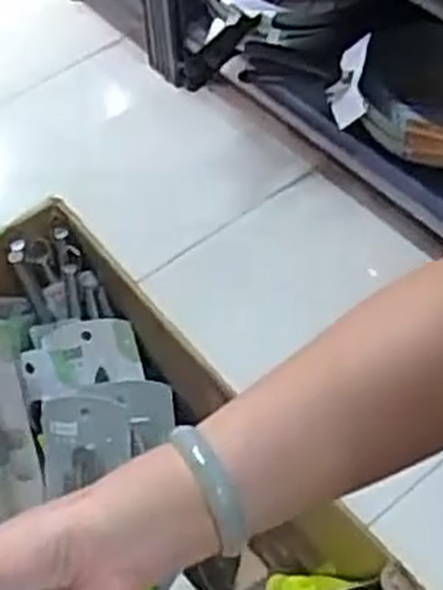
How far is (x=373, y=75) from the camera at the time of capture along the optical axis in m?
1.524

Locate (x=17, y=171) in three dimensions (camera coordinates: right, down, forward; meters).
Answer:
(-0.420, -0.256, 1.888)

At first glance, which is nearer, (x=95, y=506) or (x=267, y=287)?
(x=95, y=506)

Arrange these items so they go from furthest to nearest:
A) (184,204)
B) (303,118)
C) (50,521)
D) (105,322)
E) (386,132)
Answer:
(184,204), (303,118), (386,132), (105,322), (50,521)

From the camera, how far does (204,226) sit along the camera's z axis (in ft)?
6.068

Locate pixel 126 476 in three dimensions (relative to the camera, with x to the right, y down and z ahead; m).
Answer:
(-0.043, 0.083, 0.426)

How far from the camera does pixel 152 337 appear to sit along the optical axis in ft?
2.714

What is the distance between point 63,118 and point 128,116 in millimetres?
135

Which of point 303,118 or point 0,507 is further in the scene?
point 303,118

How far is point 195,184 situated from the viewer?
1896mm

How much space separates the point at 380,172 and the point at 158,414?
0.893 meters

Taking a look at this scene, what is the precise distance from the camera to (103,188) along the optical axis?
190.1 cm

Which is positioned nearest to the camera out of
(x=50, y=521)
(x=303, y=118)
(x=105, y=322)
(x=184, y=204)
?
(x=50, y=521)

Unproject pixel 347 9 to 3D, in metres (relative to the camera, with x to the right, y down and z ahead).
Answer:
(0.220, -0.500, 1.607)

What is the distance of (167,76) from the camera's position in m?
1.934

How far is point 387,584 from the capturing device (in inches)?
23.91

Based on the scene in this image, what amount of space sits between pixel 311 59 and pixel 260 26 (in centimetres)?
11.0

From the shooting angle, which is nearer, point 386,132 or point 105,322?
point 105,322

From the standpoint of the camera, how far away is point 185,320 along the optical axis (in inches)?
70.01

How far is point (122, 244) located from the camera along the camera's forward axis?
71.96 inches

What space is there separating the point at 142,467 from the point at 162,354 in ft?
1.304

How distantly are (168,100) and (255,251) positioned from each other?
43.0 centimetres

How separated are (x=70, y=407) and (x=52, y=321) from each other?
78 millimetres
